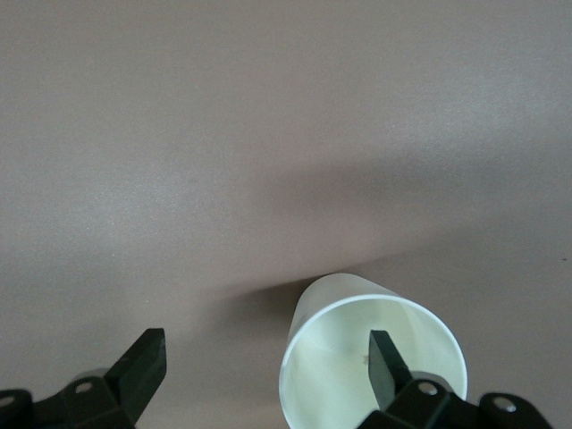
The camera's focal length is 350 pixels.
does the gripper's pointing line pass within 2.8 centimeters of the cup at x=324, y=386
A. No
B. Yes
A
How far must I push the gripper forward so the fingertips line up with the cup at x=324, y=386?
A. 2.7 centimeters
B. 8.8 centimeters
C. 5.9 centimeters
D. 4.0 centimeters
A
